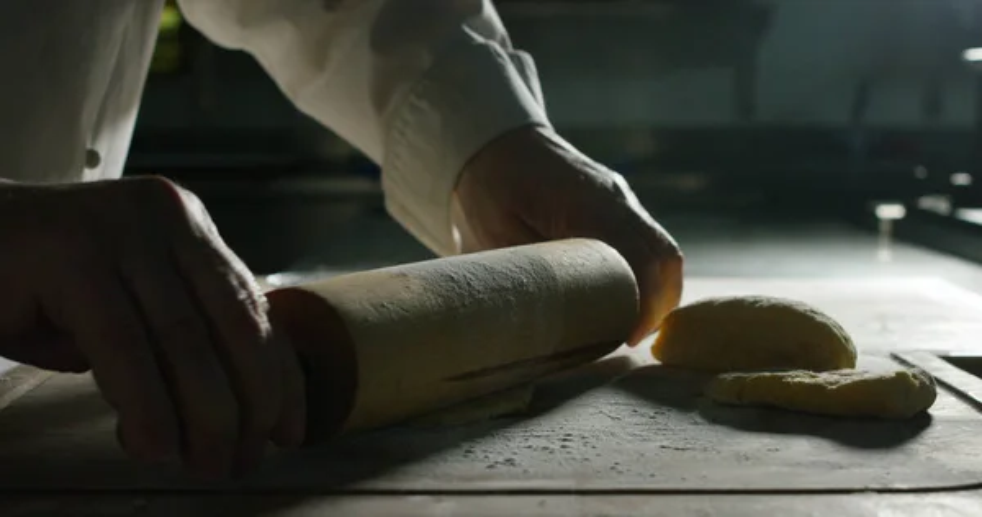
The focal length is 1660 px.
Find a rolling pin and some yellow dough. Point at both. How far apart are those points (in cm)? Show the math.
Rolling pin: pixel (450, 328), depth ≈ 77.4 cm
Yellow dough: pixel (830, 391), depth ≈ 78.7 cm
Offset across the image ≈ 18.3 cm
Depth offset = 78.7 − 77.4 = 1.3 cm
Total distance = √(offset across the image² + depth offset²) = √(18.3² + 1.3²) = 18.3 cm
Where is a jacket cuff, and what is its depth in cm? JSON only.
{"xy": [454, 131], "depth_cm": 103.0}
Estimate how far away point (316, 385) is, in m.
0.739
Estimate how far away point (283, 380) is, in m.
0.680
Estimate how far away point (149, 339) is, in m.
0.652
